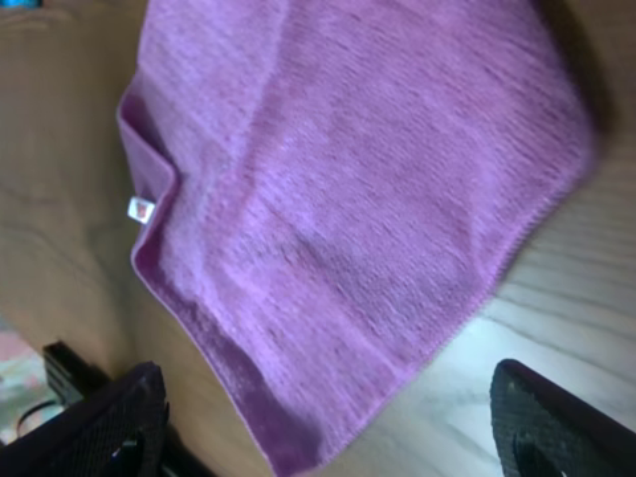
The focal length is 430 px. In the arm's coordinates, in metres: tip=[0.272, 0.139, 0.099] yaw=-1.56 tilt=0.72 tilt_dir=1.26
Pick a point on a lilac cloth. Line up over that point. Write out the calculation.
Lilac cloth: at (357, 131)
Where the gripper would land: (488, 281)
Error right in the picture ≈ -0.070 m
Error up in the picture ≈ 0.060 m
Picture right, in the arm's axes = (cos(yaw), sin(yaw)) = (cos(-1.56), sin(-1.56)) = (0.011, -1.000)
Picture up, in the arm's axes = (-sin(yaw), cos(yaw)) = (1.000, 0.011)
Move = error right × picture right + error up × picture up = -0.070 × (0.011, -1.000) + 0.060 × (1.000, 0.011) = (0.059, 0.071) m
New position = tip + move = (0.272, 0.139) + (0.059, 0.071) = (0.331, 0.210) m
Distance to move = √(0.059² + 0.071²) = 0.092 m
Lined up already (within 0.02 m)? 0.092 ≥ 0.02, so no
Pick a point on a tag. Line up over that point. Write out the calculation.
Tag: at (142, 207)
Where the gripper would land: (488, 281)
Error right in the picture ≈ -0.267 m
Error up in the picture ≈ 0.004 m
Picture right, in the arm's axes = (cos(yaw), sin(yaw)) = (cos(-1.56), sin(-1.56)) = (0.011, -1.000)
Picture up, in the arm's axes = (-sin(yaw), cos(yaw)) = (1.000, 0.011)
Move = error right × picture right + error up × picture up = -0.267 × (0.011, -1.000) + 0.004 × (1.000, 0.011) = (0.001, 0.267) m
New position = tip + move = (0.272, 0.139) + (0.001, 0.267) = (0.273, 0.406) m
Distance to move = √(0.001² + 0.267²) = 0.267 m
Lined up already (within 0.02 m)? 0.267 ≥ 0.02, so no
